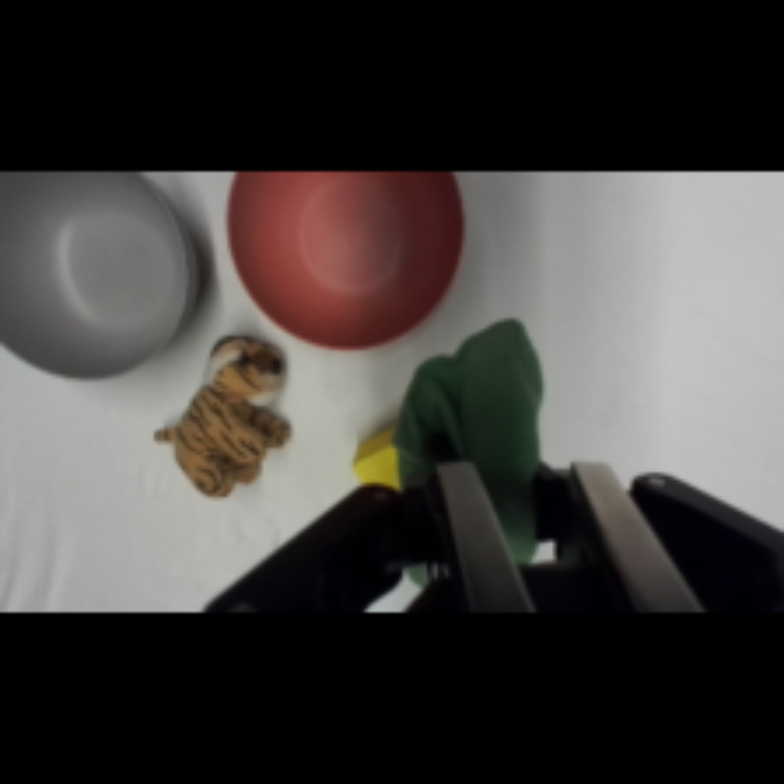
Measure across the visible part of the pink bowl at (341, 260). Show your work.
True size ~ 16.8 cm
Edges: (236, 260), (456, 260)
Size in pixels = 456 - 236 = 220 px
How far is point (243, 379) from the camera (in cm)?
34.8
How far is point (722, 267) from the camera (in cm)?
37.2
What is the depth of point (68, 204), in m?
0.35
